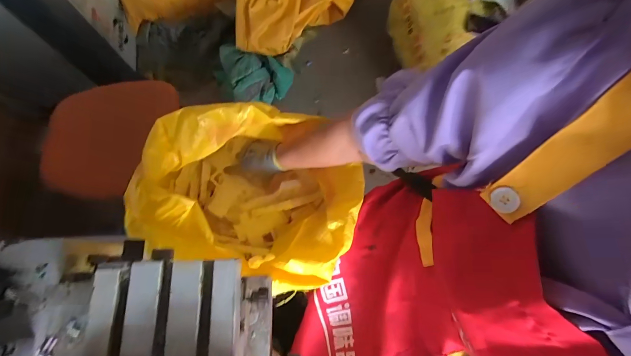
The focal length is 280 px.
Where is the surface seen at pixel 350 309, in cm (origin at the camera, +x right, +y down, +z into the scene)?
(6.2, 23.1, 49.4)

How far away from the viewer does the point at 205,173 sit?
666 mm

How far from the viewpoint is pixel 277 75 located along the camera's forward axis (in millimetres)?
1207

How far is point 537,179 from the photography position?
0.644 feet

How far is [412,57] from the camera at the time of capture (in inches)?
43.55

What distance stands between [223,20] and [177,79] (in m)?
0.357

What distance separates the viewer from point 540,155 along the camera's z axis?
0.188 metres

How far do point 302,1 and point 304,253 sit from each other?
103.6cm

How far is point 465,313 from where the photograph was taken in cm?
23.4

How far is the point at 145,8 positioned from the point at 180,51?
198mm

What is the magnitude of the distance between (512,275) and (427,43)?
109.5 cm

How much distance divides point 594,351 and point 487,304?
0.059 meters

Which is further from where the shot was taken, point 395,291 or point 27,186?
point 27,186

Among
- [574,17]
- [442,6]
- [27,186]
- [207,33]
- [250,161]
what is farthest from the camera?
[207,33]

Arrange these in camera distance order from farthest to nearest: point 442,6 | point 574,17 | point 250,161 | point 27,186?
point 442,6, point 27,186, point 250,161, point 574,17

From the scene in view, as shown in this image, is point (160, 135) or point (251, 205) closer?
point (160, 135)

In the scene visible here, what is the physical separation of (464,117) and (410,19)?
106.7 cm

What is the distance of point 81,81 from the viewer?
1007mm

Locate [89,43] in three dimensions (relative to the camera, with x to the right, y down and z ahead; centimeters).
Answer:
(-76.9, -45.7, 95.3)

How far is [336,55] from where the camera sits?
52.40 inches

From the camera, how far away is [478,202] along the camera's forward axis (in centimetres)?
24.0

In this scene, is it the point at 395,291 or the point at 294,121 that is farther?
the point at 294,121

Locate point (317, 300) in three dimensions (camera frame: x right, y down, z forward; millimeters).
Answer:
(4, 222, 509)
